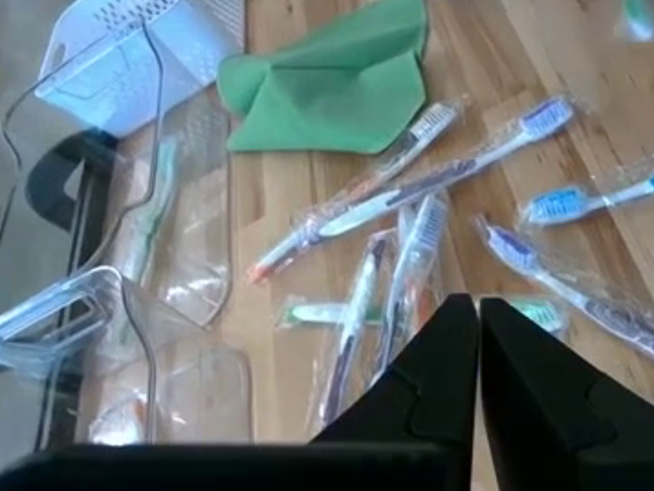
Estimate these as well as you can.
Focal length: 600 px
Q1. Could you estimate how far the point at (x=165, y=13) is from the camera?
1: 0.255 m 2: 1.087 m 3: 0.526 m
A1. 3

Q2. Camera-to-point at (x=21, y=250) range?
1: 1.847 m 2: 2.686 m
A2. 2

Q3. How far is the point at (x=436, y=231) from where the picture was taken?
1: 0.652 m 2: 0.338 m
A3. 2

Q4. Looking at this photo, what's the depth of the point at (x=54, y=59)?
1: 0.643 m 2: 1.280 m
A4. 1

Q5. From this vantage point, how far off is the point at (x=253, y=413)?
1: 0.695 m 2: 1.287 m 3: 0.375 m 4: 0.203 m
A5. 3

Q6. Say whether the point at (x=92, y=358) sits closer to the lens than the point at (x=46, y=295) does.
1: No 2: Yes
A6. 1

